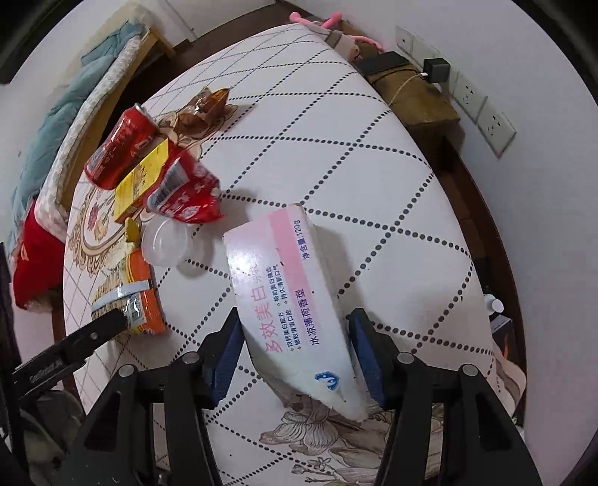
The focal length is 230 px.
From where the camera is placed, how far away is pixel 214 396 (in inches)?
2.44

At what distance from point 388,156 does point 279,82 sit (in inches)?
5.43

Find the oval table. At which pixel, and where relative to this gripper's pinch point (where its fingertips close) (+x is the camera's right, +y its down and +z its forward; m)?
(336, 150), offset (0.026, -0.108, 0.017)

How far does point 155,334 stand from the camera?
0.526 feet

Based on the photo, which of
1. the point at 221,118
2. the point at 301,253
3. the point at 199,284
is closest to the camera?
the point at 301,253

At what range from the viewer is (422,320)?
110mm

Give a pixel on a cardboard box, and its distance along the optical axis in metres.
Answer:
[415,94], 0.370 metres

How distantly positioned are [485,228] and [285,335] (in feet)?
1.89

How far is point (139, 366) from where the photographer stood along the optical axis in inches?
6.31

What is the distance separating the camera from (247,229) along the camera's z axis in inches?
4.61

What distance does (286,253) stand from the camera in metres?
0.11

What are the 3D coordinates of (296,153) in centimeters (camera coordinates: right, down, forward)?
(-0.1, -7.2, 15.5)

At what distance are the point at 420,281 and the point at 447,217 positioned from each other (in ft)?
0.14

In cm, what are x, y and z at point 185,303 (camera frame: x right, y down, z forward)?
(-8.4, 3.7, 15.6)

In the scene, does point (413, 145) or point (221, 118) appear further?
point (221, 118)

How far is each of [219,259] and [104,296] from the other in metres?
0.12

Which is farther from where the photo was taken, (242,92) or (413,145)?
(242,92)

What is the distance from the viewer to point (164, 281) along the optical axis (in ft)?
0.55

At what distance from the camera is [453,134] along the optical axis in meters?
0.42
